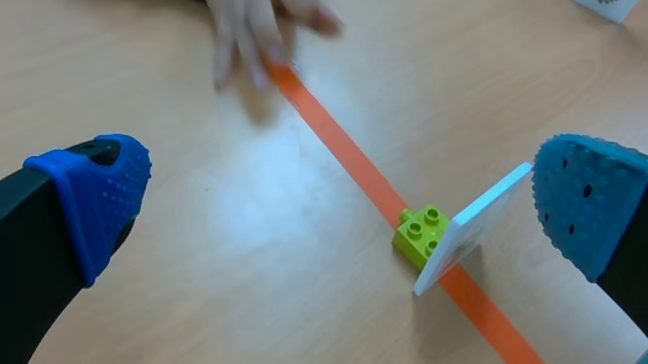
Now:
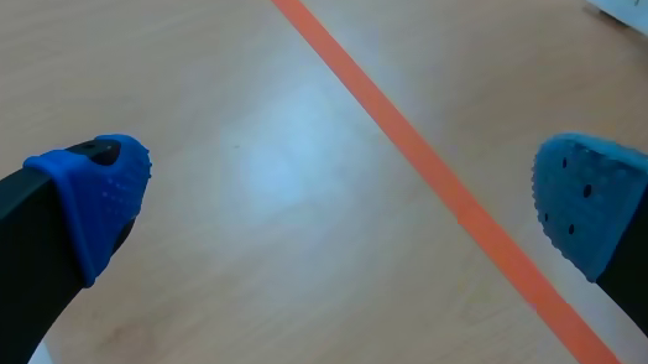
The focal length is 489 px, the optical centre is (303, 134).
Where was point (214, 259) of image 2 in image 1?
[182, 302]
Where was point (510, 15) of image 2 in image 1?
[469, 56]
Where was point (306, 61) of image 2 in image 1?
[273, 105]
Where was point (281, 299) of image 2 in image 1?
[247, 339]
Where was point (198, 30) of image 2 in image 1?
[170, 76]
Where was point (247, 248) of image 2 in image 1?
[215, 290]
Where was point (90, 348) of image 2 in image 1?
out of view
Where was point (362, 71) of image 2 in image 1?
[328, 113]
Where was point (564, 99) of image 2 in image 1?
[520, 137]
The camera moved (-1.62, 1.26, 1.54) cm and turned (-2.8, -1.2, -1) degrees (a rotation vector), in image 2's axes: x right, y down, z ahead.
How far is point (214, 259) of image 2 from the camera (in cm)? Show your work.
Match in image 1: (182, 302)
Lens distortion: small
Corrected for the turn = (182, 302) rotated by (2.8, 1.2, 1) degrees = (192, 273)
Parallax in x = 192 - 214 = -22 px
Pixels from centre = 192 - 303 = -111 px
Depth = (focal length · move right - pixels from centre · move ahead) / parallax = (489 · (-1.62) - (-111) · 1.54) / (-22) = (-792.18 - (-170.94)) / (-22) = -621.24 / (-22) = 28.2 cm
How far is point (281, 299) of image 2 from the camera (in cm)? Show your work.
Match in image 1: (247, 339)
Lens distortion: small
Corrected for the turn = (247, 339) rotated by (2.8, 1.2, 1) degrees = (255, 310)
Parallax in x = 255 - 281 = -26 px
Pixels from centre = 255 - 303 = -48 px
Depth = (focal length · move right - pixels from centre · move ahead) / parallax = (489 · (-1.62) - (-48) · 1.54) / (-26) = (-792.18 - (-73.92)) / (-26) = -718.26 / (-26) = 27.6 cm
